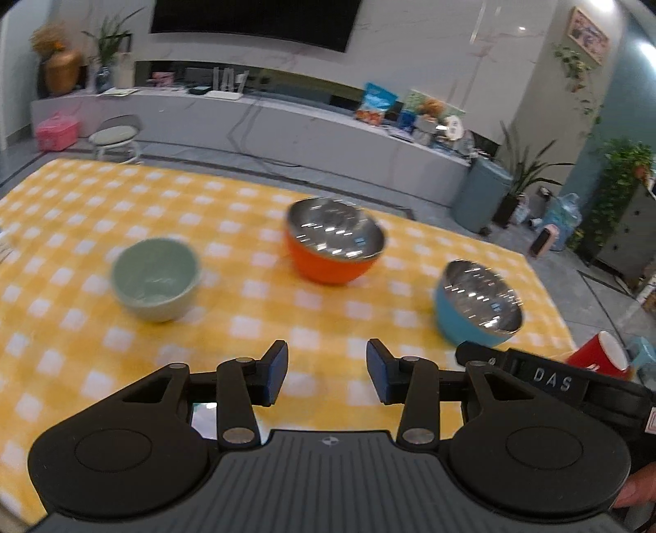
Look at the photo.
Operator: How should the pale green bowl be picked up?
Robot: Gently, by the rim
Operator: Which is the more faraway one, the yellow checked tablecloth located at (254, 323) or the blue steel-lined bowl located at (477, 301)?
Robot: It's the blue steel-lined bowl.
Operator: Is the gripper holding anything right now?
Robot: No, its jaws are open and empty.
Operator: Report the depth value at the pale green bowl located at (155, 278). A rough figure will do.
Robot: Roughly 29 centimeters from the viewpoint.
Operator: How much farther than the surface at (106, 240) is the stool located at (114, 137) from the camera? A rough figure will do.
Robot: 71 centimeters behind.
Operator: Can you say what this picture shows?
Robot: A black gripper faces a table with a checked cloth and several bowls on it, in a room with plants and a long low ledge along the wall.
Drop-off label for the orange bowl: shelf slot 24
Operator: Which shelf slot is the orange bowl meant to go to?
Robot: Shelf slot 24
